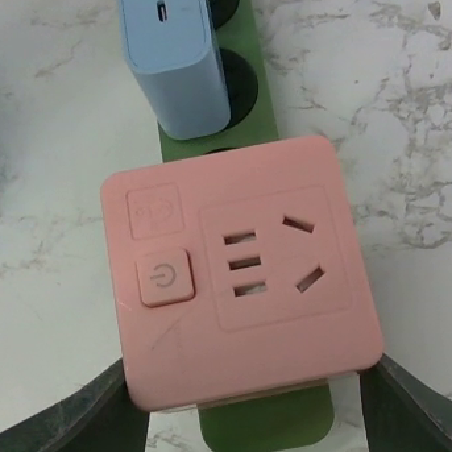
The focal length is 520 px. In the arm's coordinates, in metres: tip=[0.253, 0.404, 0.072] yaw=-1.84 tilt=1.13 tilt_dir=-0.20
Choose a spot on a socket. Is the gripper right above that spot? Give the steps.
Socket: pixel (244, 294)
Spot straight below the gripper: (257, 364)
Gap right in the image ≈ 0.003 m
Gap up in the image ≈ 0.013 m
Image right, in the arm's axes = (cos(yaw), sin(yaw)) = (cos(-1.84), sin(-1.84)) = (-0.266, -0.964)
Image up, in the arm's axes = (-sin(yaw), cos(yaw)) = (0.964, -0.266)
Move = gap right × image right + gap up × image up = 0.003 × (-0.266, -0.964) + 0.013 × (0.964, -0.266) = (0.012, -0.006) m
Goal = tip + move = (0.253, 0.404) + (0.012, -0.006) = (0.265, 0.398) m
Distance to move = √(0.012² + (-0.006)²) = 0.013 m
Lined up (within 0.02 m)? 0.013 < 0.02, so yes
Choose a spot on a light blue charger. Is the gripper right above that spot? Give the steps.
Light blue charger: pixel (170, 48)
Spot straight below the gripper: (257, 364)
Gap right in the image ≈ -0.023 m
Gap up in the image ≈ 0.094 m
Image right, in the arm's axes = (cos(yaw), sin(yaw)) = (cos(-1.84), sin(-1.84)) = (-0.266, -0.964)
Image up, in the arm's axes = (-sin(yaw), cos(yaw)) = (0.964, -0.266)
Move = gap right × image right + gap up × image up = -0.023 × (-0.266, -0.964) + 0.094 × (0.964, -0.266) = (0.097, -0.003) m
Goal = tip + move = (0.253, 0.404) + (0.097, -0.003) = (0.350, 0.401) m
Distance to move = √(0.097² + (-0.003)²) = 0.097 m
Lined up (within 0.02 m)? 0.097 ≥ 0.02, so no
